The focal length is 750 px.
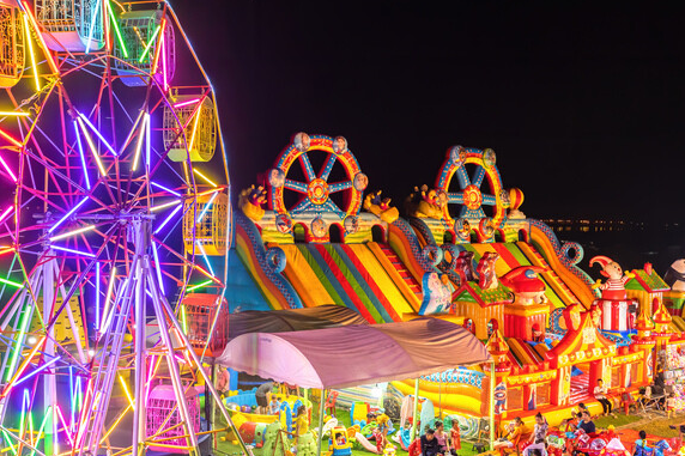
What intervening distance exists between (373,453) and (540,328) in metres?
5.08

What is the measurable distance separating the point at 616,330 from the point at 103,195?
13.3 m

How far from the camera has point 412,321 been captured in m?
16.0

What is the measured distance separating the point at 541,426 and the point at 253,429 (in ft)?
18.2

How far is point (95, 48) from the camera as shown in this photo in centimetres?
933

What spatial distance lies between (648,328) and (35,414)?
1534cm

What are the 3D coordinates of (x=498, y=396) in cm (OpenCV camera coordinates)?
(324, 350, 1554)

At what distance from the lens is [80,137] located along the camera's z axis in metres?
9.85

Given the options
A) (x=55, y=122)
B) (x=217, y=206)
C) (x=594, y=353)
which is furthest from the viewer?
(x=55, y=122)

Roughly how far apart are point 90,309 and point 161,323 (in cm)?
1027

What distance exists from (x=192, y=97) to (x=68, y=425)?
5.33 metres

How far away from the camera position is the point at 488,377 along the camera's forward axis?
51.1ft

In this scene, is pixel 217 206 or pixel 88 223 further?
pixel 217 206

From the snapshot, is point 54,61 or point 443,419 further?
point 443,419

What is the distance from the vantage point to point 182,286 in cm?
1072

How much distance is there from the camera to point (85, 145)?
33.8ft

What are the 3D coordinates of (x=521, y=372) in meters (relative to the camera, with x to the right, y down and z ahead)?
(3.83, 3.10, 16.07)

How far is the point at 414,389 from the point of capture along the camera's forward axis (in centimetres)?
1580

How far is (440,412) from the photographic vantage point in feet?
52.5

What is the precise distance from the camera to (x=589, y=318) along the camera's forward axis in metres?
17.6

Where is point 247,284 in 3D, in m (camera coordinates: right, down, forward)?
(-2.22, 1.32, 17.57)

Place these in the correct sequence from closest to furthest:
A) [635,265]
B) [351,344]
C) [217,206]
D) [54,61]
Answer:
1. [54,61]
2. [217,206]
3. [351,344]
4. [635,265]

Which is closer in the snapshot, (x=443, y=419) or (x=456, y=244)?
(x=443, y=419)
